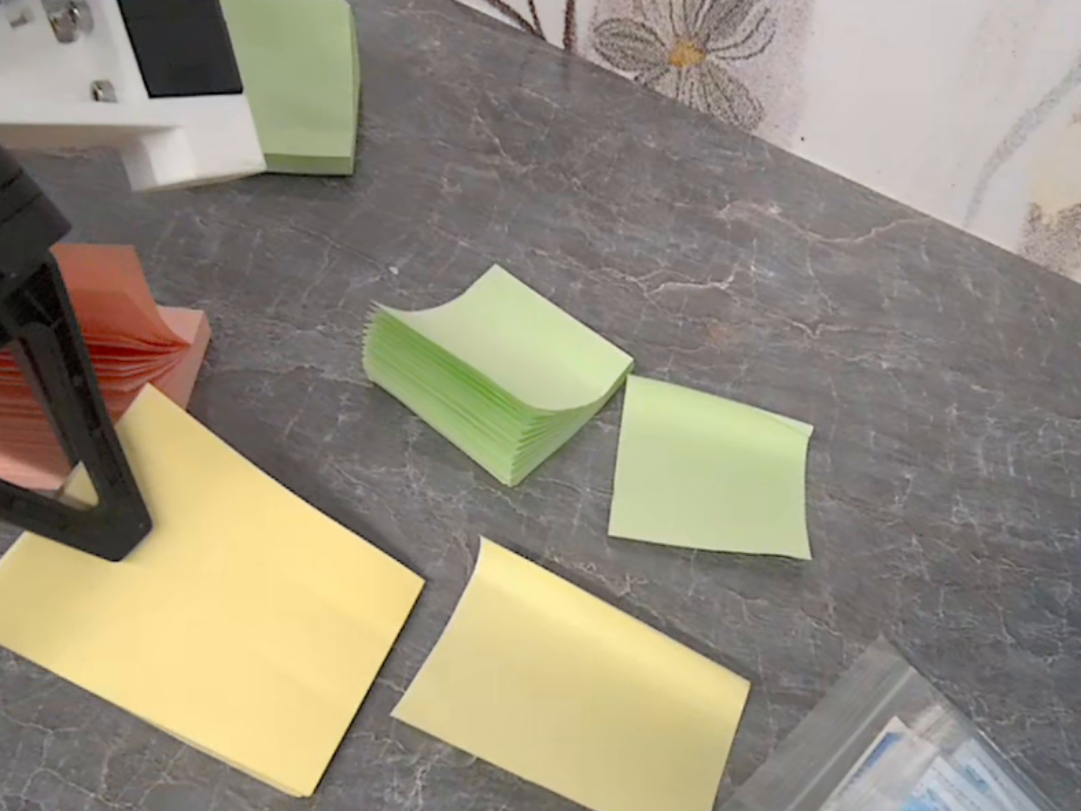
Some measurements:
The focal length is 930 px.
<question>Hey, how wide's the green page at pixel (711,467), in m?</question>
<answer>0.078 meters wide.</answer>
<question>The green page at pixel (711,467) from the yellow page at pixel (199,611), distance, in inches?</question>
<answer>Roughly 7.7 inches.</answer>
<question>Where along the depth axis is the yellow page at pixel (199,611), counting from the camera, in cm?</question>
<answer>About 29.5 centimeters.</answer>
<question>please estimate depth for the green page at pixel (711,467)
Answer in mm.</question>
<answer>Looks like 380 millimeters.</answer>
